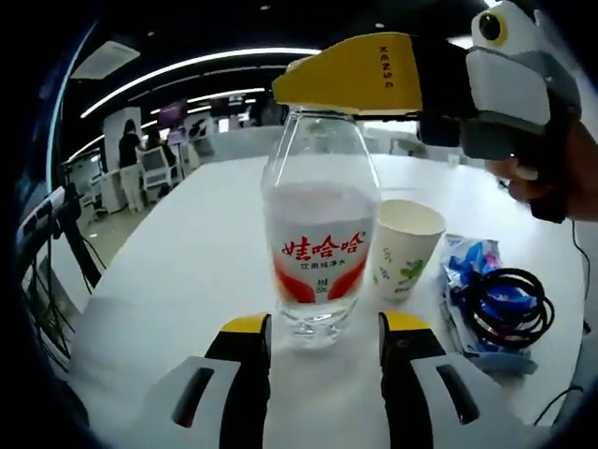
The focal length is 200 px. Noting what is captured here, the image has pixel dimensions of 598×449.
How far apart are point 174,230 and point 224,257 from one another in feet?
0.484

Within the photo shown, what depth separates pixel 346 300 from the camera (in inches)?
4.17

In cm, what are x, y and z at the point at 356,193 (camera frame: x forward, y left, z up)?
(7.7, -1.5, 1.5)

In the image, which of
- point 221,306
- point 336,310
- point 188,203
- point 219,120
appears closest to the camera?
point 336,310

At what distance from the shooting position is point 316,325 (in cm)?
11.3

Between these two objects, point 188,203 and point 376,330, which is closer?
point 376,330

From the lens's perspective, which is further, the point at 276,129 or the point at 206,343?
the point at 276,129

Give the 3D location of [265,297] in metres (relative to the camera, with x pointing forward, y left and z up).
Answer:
(0.178, 0.050, -0.064)

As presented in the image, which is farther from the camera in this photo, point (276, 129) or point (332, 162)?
point (276, 129)

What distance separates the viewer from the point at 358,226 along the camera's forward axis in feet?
0.270

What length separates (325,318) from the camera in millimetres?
109

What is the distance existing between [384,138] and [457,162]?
2.069 metres

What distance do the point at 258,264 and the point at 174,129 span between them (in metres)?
3.463

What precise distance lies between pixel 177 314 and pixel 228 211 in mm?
232

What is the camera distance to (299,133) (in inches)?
2.93

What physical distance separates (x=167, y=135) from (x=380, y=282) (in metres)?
3.594

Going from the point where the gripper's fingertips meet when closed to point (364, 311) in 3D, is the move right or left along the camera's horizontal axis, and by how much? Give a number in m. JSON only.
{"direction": "right", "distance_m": 0.045}

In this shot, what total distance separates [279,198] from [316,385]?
0.408 ft

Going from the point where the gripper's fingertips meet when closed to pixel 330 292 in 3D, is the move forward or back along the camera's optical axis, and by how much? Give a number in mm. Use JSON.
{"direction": "back", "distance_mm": 27}

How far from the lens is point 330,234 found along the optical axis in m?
0.081

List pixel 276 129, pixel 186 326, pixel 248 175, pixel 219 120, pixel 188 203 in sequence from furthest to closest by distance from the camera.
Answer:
1. pixel 219 120
2. pixel 276 129
3. pixel 248 175
4. pixel 188 203
5. pixel 186 326

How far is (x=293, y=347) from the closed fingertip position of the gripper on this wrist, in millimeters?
45

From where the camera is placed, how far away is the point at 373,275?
0.581 ft

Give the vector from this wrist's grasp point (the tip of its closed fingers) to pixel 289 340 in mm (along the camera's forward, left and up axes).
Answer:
(16, 21, -37)

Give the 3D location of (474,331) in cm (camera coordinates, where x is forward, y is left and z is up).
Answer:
(11.6, -13.6, -8.8)

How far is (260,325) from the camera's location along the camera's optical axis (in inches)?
3.55

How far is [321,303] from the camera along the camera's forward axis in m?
0.101
